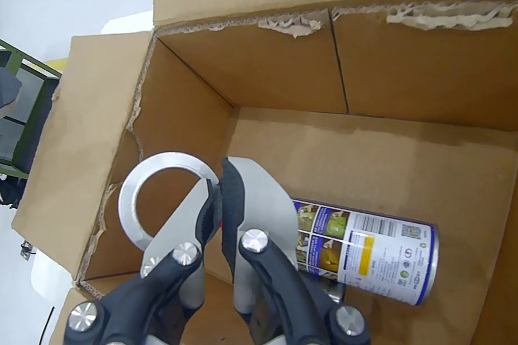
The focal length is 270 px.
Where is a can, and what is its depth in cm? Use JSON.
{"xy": [375, 252], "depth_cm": 19.3}
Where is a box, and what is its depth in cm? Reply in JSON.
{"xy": [394, 60], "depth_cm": 17.3}
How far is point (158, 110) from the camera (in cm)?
24.7
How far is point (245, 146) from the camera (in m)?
0.34
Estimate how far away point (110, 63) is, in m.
0.24
